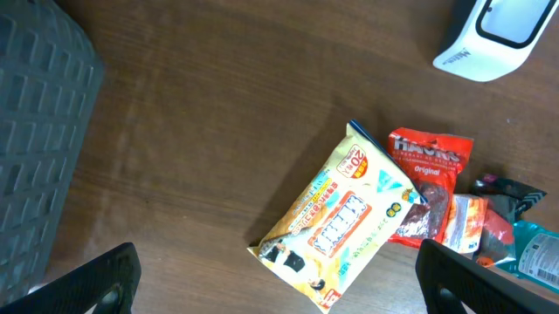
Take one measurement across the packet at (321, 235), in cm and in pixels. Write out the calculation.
True span ≈ 19.9 cm
Edges: (283, 279), (390, 158)
Apparent span = √((390 − 283)² + (279 − 158)²) = 162 px
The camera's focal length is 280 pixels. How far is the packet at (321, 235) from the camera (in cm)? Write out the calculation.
Distance from the camera = focal length × true span / apparent span = 280 × 19.9 / 162 = 34.4 cm
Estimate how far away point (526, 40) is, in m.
0.333
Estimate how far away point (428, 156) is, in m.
0.358
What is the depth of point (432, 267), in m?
0.087
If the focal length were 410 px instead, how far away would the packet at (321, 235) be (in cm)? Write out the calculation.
Distance from the camera = focal length × true span / apparent span = 410 × 19.9 / 162 = 50.4 cm
